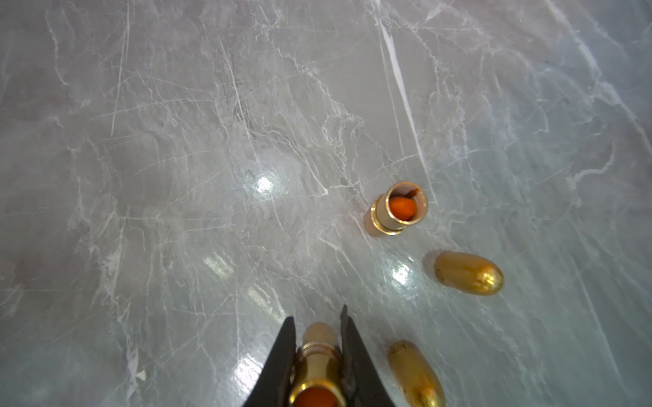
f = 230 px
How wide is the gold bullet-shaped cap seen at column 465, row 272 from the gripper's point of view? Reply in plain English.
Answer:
I'd put it at 18 millimetres.
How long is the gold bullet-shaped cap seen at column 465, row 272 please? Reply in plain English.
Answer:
35 millimetres end to end.
